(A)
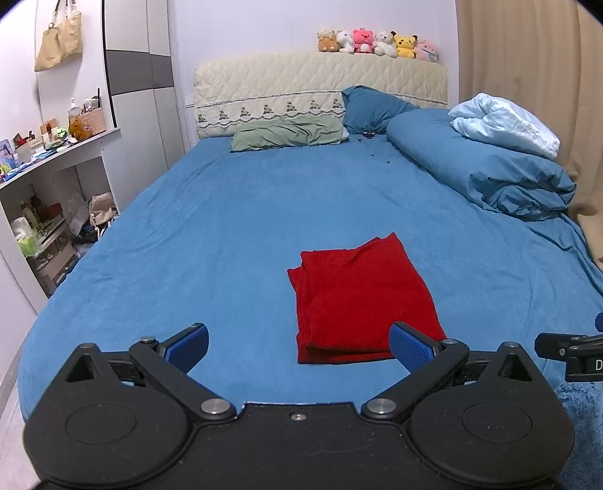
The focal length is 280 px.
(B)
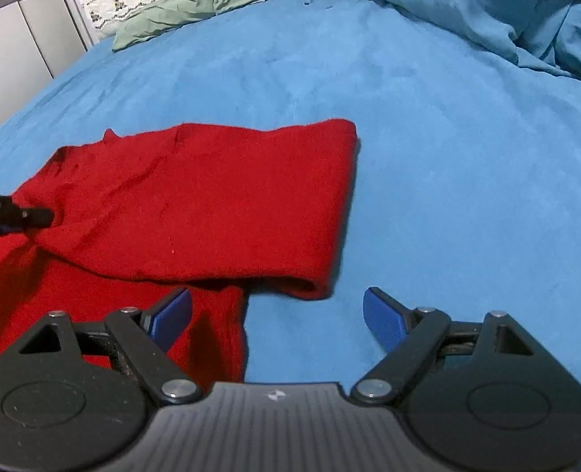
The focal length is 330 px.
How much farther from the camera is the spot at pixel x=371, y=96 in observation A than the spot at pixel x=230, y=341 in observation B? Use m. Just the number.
1.401
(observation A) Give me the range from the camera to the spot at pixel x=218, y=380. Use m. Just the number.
0.357
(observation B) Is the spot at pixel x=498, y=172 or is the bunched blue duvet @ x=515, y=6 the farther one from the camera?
bunched blue duvet @ x=515, y=6
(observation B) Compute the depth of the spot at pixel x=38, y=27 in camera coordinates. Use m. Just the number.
0.996
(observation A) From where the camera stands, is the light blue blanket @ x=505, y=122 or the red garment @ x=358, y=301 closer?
red garment
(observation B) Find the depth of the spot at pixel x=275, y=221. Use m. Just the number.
0.202
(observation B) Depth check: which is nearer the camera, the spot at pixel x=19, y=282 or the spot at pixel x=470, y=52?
spot at pixel x=19, y=282
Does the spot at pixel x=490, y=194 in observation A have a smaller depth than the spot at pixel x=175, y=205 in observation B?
no
